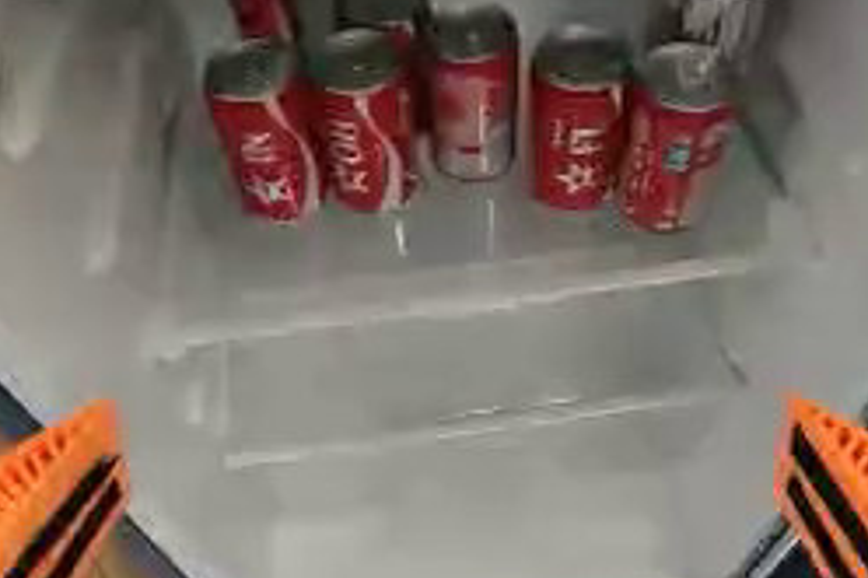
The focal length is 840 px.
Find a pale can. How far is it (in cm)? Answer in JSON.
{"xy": [677, 106], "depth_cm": 43.4}
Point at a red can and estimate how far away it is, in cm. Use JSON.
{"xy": [257, 96], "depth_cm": 44.8}
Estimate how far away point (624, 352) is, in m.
0.666
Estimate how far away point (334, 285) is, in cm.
49.2
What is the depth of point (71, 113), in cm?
40.3
